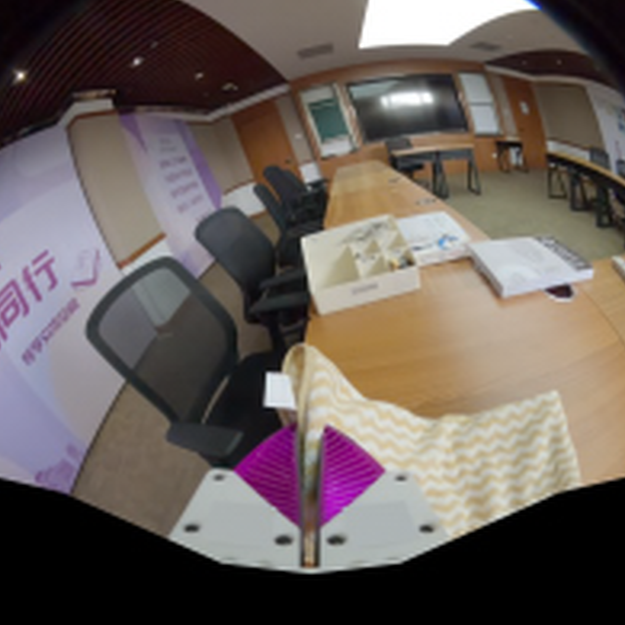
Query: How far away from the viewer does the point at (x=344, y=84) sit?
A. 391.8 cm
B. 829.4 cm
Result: A
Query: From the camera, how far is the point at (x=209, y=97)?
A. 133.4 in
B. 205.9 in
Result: A
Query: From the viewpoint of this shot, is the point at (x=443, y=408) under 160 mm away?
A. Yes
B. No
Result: B
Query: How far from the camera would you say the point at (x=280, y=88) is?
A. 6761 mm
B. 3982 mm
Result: B
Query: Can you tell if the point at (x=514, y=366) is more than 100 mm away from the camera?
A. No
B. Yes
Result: B
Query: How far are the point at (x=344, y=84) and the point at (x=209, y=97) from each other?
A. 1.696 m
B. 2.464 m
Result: B
